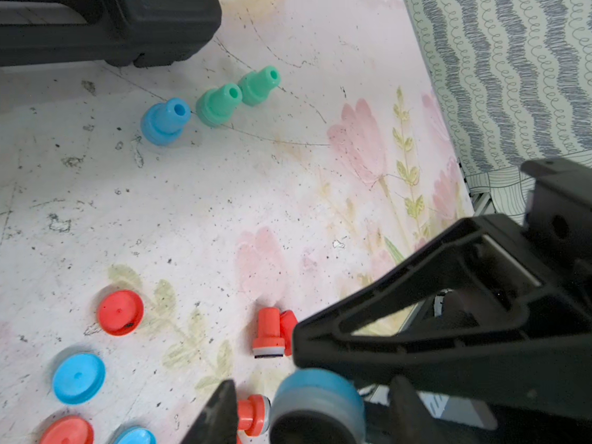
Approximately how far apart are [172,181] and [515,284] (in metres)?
0.237

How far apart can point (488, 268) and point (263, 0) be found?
1.134ft

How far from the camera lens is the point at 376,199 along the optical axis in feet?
1.454

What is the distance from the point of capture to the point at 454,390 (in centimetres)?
9.2

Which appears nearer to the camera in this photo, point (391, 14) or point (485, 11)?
point (391, 14)

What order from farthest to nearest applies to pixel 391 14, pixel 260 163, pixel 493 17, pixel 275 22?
pixel 493 17 > pixel 391 14 > pixel 275 22 > pixel 260 163

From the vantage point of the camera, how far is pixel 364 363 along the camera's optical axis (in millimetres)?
98

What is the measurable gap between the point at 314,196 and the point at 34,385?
0.837ft

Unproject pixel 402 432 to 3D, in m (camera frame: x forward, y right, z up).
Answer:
(0.084, 0.025, -0.045)

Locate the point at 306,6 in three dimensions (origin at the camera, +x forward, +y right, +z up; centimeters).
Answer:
(39.8, 1.3, 23.6)

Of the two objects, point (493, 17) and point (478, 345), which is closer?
point (478, 345)

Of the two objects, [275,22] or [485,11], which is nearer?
[275,22]

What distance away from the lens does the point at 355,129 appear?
17.01 inches

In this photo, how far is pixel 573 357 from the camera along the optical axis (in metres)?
0.079

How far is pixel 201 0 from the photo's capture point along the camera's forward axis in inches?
9.16

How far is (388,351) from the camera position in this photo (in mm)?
101

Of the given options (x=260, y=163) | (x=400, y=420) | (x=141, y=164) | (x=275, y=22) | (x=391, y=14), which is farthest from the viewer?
(x=391, y=14)

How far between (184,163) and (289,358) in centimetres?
18.3

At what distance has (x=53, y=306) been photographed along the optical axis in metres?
0.220

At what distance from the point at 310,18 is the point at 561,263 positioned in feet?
1.266

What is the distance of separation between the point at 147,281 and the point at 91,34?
0.490ft

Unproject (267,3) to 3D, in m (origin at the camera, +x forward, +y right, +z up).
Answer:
(0.360, -0.029, 0.214)

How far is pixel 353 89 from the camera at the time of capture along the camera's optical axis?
17.23 inches
